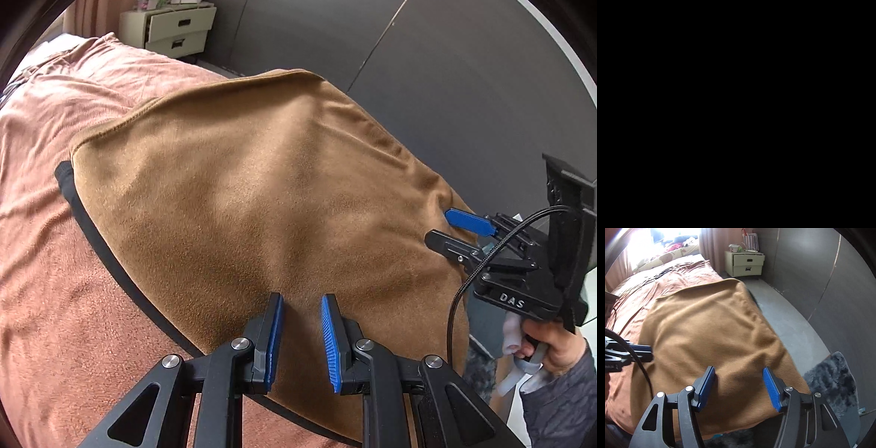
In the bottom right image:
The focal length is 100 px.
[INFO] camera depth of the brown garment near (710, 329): 16.0 centimeters.
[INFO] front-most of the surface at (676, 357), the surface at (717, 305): The surface at (676, 357).
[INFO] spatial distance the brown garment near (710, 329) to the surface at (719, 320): 2.4 centimeters.
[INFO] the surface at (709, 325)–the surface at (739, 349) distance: 6.4 centimeters.
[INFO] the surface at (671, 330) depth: 16.1 centimeters.
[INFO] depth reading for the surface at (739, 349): 14.5 centimeters.
